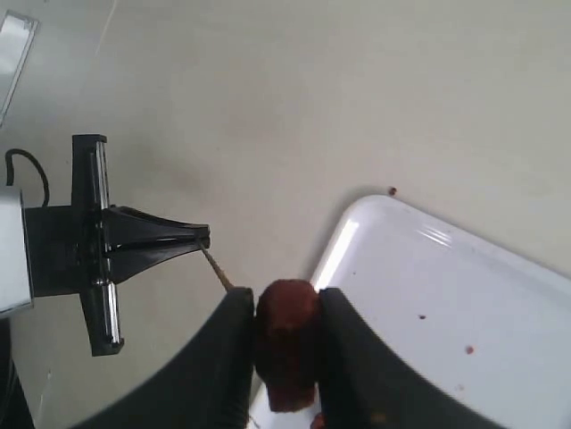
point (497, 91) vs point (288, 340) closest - point (288, 340)
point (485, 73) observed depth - 30.0 centimetres
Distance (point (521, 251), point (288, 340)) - 20.6 centimetres
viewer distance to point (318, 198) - 37.0 centimetres
